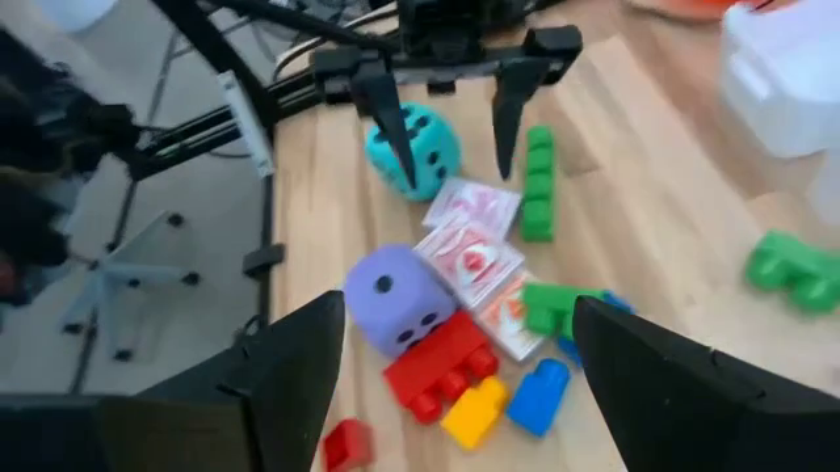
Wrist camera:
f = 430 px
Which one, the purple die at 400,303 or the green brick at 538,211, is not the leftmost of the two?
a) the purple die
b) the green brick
b

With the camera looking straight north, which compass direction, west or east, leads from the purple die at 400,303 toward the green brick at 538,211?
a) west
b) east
b

